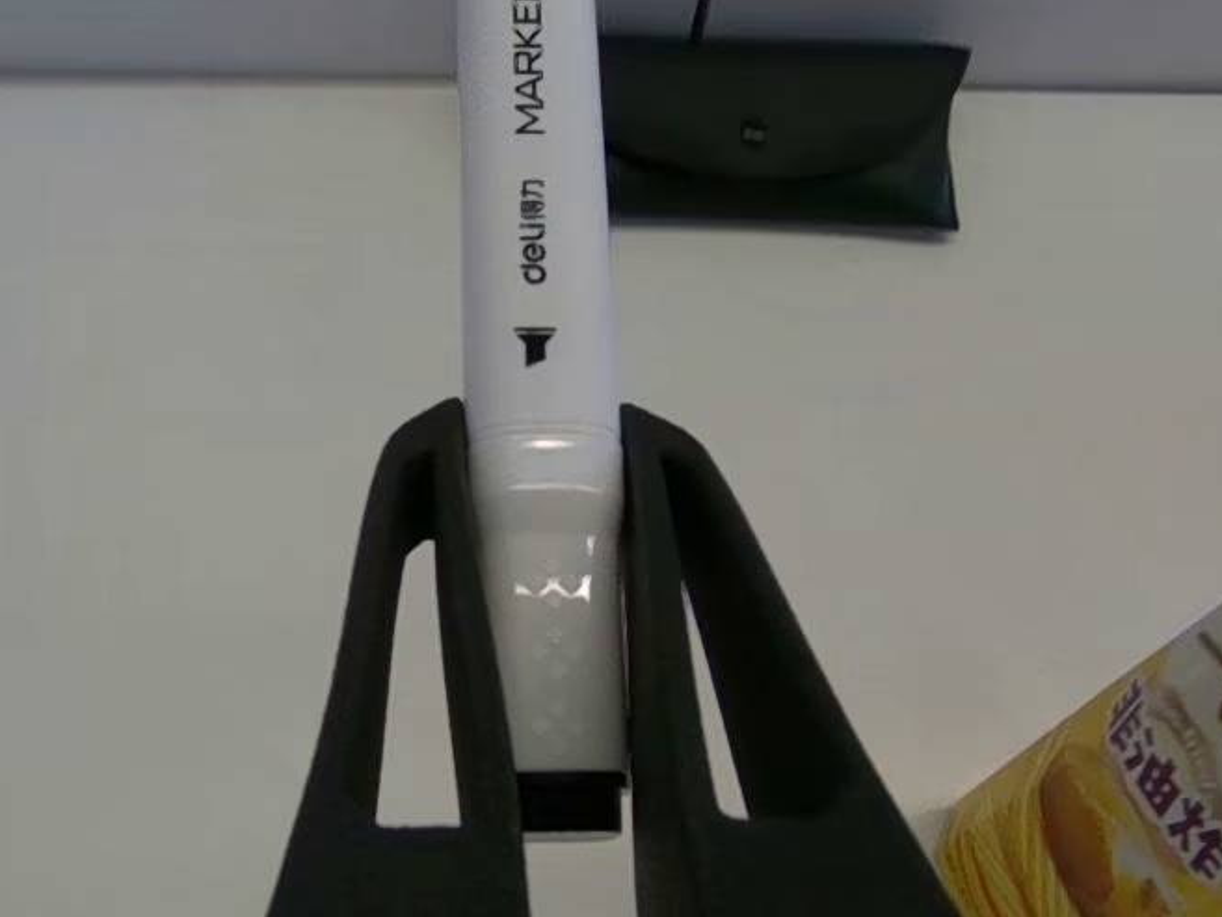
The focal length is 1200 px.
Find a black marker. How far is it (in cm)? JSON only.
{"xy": [527, 168], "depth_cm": 12.1}
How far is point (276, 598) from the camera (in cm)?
38.3
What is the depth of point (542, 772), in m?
0.106
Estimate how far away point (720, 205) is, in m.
0.456
